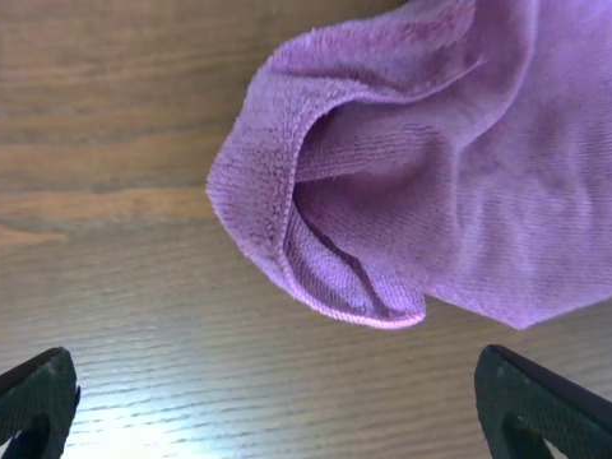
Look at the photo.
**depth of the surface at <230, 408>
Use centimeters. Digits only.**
19.4

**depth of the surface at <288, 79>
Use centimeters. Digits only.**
17.0

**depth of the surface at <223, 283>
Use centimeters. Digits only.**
19.8

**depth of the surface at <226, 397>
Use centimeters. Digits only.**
19.4

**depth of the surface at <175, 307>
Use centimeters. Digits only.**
19.5

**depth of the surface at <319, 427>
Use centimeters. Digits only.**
19.8

